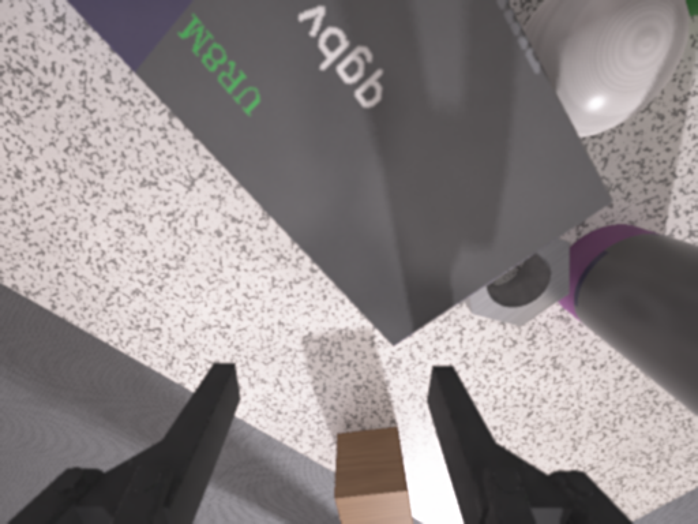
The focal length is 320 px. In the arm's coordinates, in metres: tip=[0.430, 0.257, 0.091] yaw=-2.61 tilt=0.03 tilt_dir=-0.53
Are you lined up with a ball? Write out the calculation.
Ball: pixel (608, 55)
Spot straight below the gripper: (339, 299)
Gap right in the image ≈ 0.067 m
Gap up in the image ≈ 0.093 m
Image right, in the arm's axes = (cos(yaw), sin(yaw)) = (cos(-2.61), sin(-2.61)) = (-0.862, -0.507)
Image up, in the arm's axes = (-sin(yaw), cos(yaw)) = (0.507, -0.862)
Move = gap right · image right + gap up · image up = 0.067 · (-0.862, -0.507) + 0.093 · (0.507, -0.862) = (-0.011, -0.114) m
Target = tip + move = (0.430, 0.257) + (-0.011, -0.114) = (0.419, 0.143) m
Distance to move = √((-0.011)² + (-0.114)²) = 0.115 m
Lined up (within 0.02 m)? 0.115 ≥ 0.02, so no
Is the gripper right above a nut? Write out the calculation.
Nut: pixel (526, 288)
Spot straight below the gripper: (339, 299)
Gap right in the image ≈ 0.080 m
Gap up in the image ≈ 0.014 m
Image right, in the arm's axes = (cos(yaw), sin(yaw)) = (cos(-2.61), sin(-2.61)) = (-0.862, -0.507)
Image up, in the arm's axes = (-sin(yaw), cos(yaw)) = (0.507, -0.862)
Move = gap right · image right + gap up · image up = 0.080 · (-0.862, -0.507) + 0.014 · (0.507, -0.862) = (-0.062, -0.053) m
Target = tip + move = (0.430, 0.257) + (-0.062, -0.053) = (0.368, 0.204) m
Distance to move = √((-0.062)² + (-0.053)²) = 0.082 m
Lined up (within 0.02 m)? 0.082 ≥ 0.02, so no
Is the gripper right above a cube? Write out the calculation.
Cube: pixel (371, 478)
Spot straight below the gripper: (339, 299)
Gap right in the image ≈ 0.018 m
Gap up in the image ≈ -0.082 m
Image right, in the arm's axes = (cos(yaw), sin(yaw)) = (cos(-2.61), sin(-2.61)) = (-0.862, -0.507)
Image up, in the arm's axes = (-sin(yaw), cos(yaw)) = (0.507, -0.862)
Move = gap right · image right + gap up · image up = 0.018 · (-0.862, -0.507) + (-0.082) · (0.507, -0.862) = (-0.057, 0.062) m
Target = tip + move = (0.430, 0.257) + (-0.057, 0.062) = (0.373, 0.319) m
Distance to move = √((-0.057)² + 0.062²) = 0.084 m
Lined up (within 0.02 m)? 0.084 ≥ 0.02, so no
